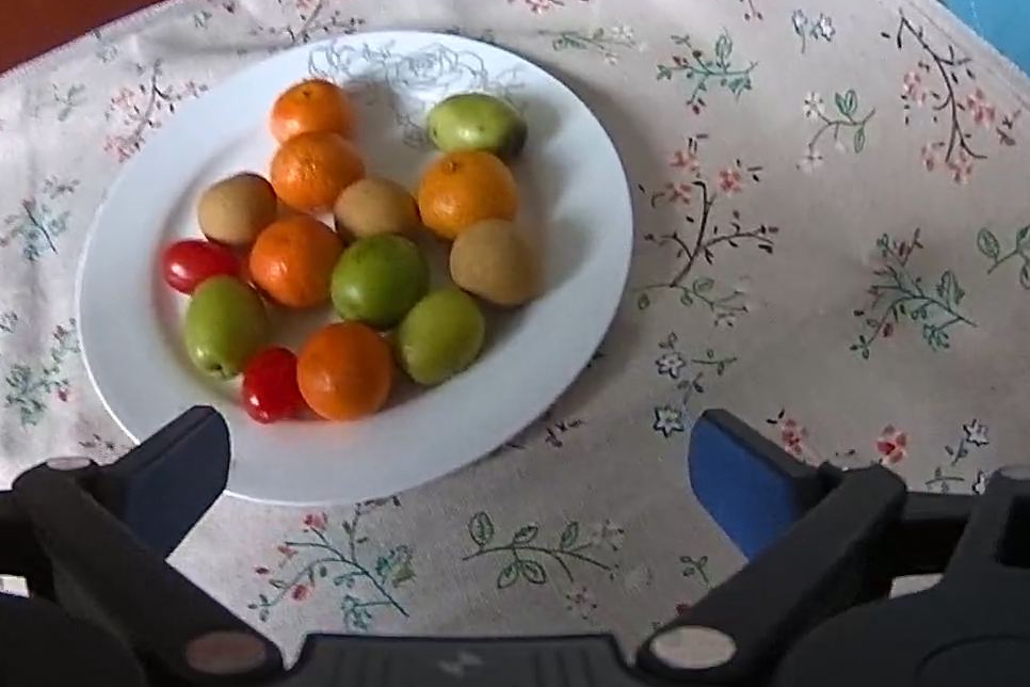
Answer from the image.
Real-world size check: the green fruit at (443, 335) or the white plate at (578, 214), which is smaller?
green fruit

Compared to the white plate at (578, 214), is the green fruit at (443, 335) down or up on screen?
down

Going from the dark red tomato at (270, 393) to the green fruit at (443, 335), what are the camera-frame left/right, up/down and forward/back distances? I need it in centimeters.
right by 5.3, up by 1.8 and forward by 0.1

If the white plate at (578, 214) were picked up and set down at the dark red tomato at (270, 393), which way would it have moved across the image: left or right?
left

